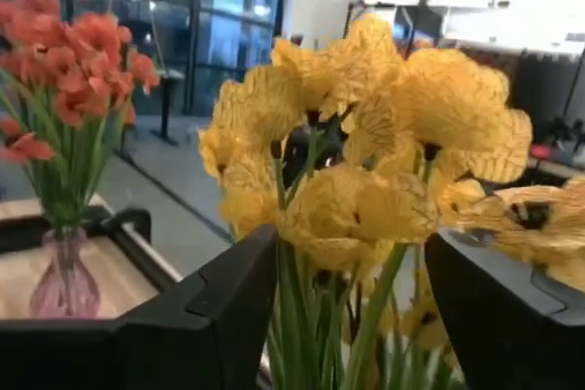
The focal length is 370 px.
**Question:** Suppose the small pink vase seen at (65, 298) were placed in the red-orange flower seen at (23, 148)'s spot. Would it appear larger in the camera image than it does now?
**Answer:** yes

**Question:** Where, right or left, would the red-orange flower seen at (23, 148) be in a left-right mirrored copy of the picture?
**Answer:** right

